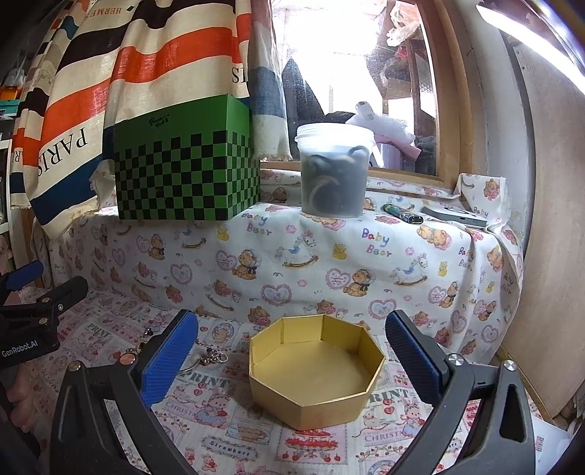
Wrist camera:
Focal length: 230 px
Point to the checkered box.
(186, 171)
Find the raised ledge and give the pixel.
(329, 249)
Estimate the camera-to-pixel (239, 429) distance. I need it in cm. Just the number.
13.4
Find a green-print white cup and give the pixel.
not in view
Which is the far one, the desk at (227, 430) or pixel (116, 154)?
pixel (116, 154)
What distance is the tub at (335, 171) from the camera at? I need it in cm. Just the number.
22.9
